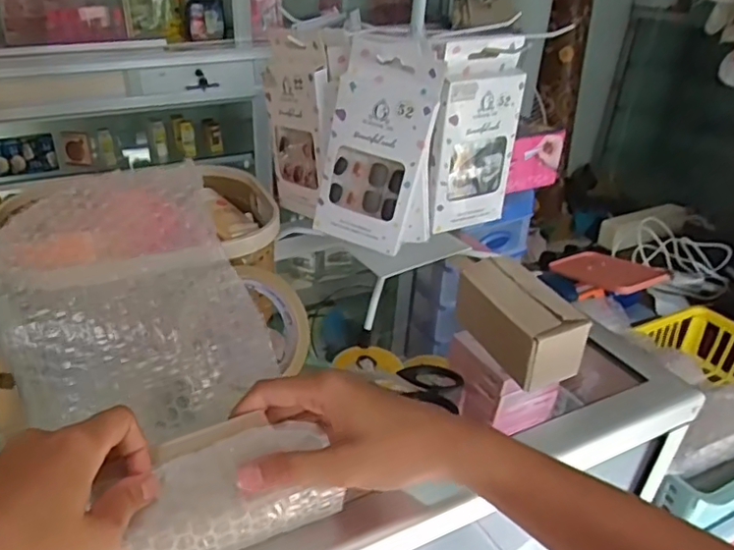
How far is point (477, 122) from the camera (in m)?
0.448
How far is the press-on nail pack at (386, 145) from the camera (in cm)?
42.7
